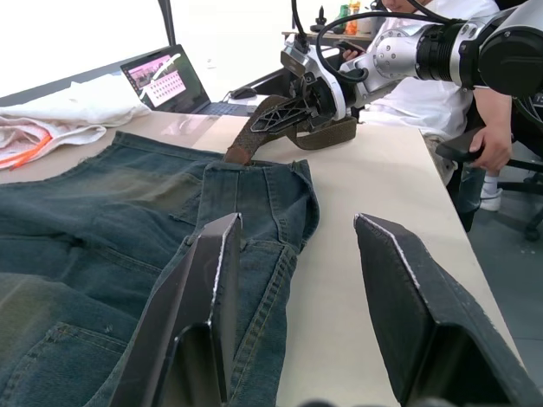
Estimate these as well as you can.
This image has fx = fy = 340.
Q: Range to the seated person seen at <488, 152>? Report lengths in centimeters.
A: 83.9 centimeters
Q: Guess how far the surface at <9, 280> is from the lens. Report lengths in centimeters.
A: 29.3 centimeters
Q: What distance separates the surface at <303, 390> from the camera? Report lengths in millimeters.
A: 230 millimeters
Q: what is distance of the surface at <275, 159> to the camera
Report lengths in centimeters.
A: 52.6 centimeters
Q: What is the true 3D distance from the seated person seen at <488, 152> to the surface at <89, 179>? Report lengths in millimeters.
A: 877 millimeters
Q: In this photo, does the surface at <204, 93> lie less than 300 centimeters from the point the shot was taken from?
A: yes
